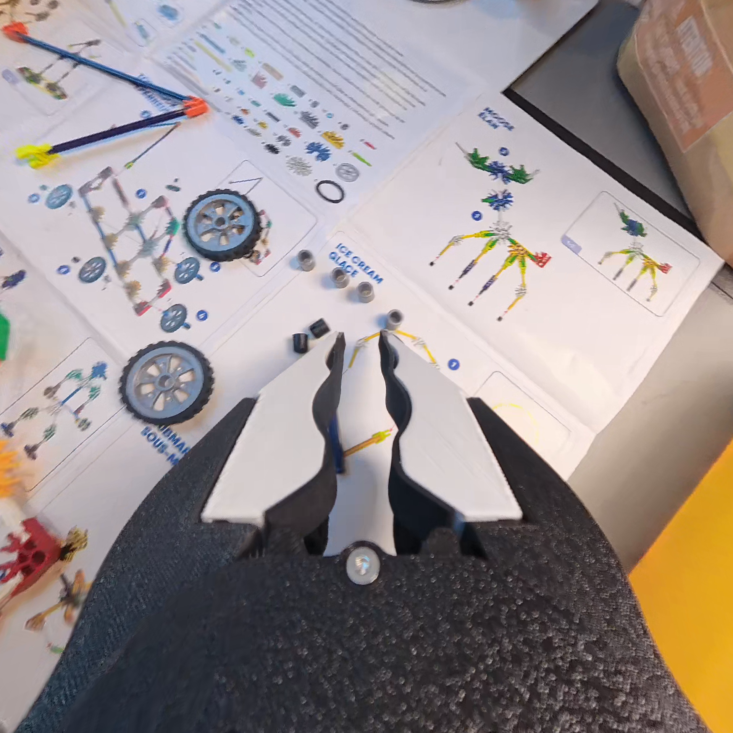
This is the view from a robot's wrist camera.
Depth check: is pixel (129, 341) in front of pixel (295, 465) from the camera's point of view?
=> No
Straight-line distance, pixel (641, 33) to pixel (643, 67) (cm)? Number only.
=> 2.4
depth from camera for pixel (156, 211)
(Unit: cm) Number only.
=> 19.0
